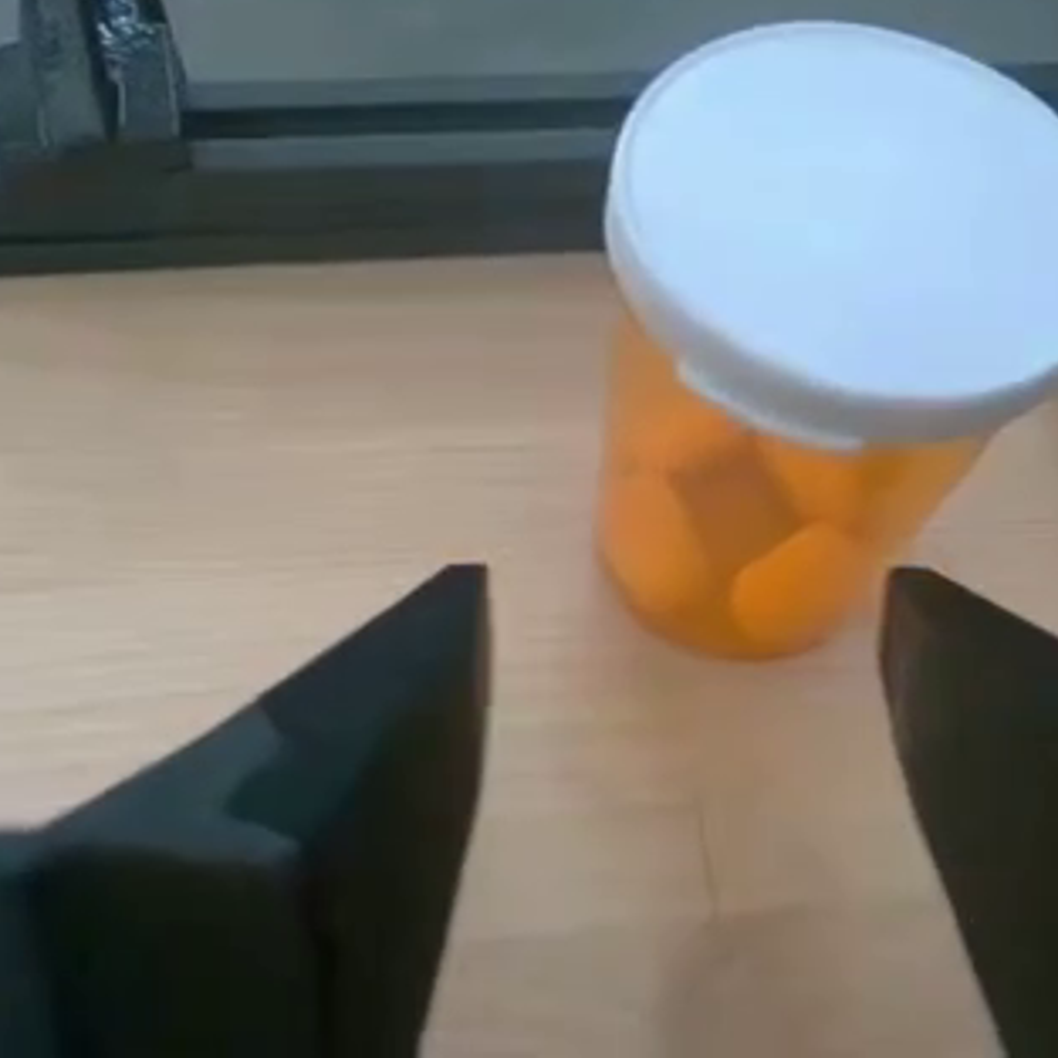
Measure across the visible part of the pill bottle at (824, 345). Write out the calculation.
Real span: about 4.4 cm
Edges: (612, 160), (966, 469)
Span in pixels = sqrt((966 - 612)^2 + (469 - 160)^2) = 470 px
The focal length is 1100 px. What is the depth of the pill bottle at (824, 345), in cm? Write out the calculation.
Depth = focal length * real span / span in pixels = 1100 * 4.4 / 470 = 10.3 cm
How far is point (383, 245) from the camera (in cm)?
17.2
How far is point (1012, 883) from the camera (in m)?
0.081
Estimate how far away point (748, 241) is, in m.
0.097
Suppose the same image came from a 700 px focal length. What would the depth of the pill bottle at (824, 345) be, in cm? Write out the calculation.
Depth = focal length * real span / span in pixels = 700 * 4.4 / 470 = 6.6 cm
